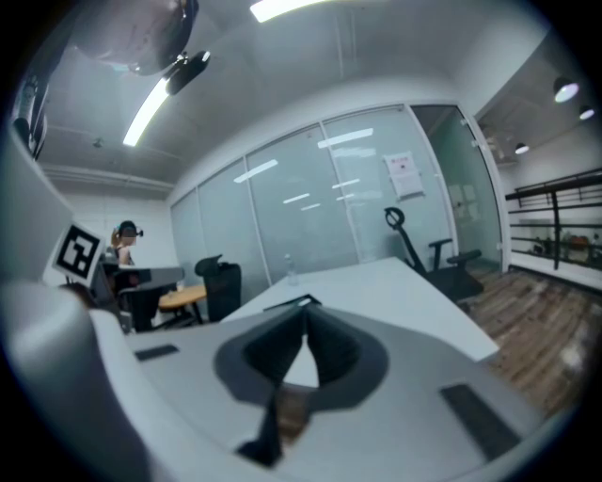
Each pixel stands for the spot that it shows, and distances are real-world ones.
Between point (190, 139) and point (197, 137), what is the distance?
146mm

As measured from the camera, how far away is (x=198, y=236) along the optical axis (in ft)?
6.92

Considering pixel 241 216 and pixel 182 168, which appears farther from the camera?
pixel 182 168

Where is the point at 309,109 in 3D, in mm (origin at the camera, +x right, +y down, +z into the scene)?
(68, -1669, 1447)

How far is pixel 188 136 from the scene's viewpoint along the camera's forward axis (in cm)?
199.4

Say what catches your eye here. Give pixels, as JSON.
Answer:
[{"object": "holder", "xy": [293, 302]}]

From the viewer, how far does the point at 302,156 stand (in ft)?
4.94

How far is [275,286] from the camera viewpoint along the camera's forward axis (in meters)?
1.08

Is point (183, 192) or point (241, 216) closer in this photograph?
point (241, 216)

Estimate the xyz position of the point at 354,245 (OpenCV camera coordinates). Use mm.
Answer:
(507, 61, 1402)

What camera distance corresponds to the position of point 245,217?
69.86 inches

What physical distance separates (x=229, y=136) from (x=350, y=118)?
1823 mm

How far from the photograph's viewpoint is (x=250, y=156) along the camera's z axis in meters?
1.71

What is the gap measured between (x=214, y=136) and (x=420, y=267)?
10.858 ft

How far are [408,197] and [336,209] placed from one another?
766mm

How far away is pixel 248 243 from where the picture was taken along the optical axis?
177.6 cm

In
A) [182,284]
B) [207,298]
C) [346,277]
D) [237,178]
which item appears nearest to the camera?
[346,277]

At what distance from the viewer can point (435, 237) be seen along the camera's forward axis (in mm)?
1153
